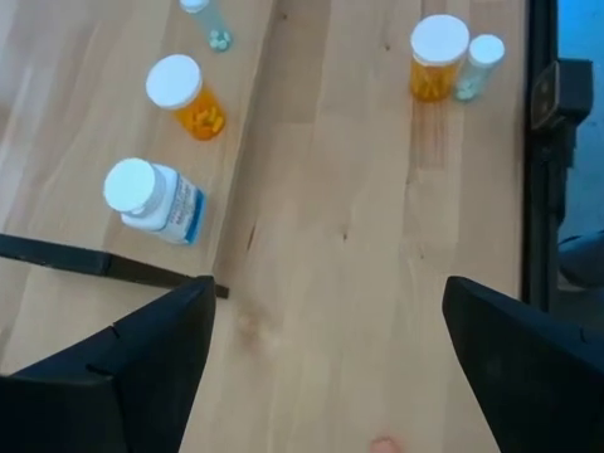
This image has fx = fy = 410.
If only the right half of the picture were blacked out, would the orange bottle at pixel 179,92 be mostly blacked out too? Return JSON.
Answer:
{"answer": "no"}
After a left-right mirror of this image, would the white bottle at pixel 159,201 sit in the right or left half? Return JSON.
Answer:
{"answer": "right"}
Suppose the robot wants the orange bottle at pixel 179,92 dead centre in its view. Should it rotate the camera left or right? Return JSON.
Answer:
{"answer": "left"}
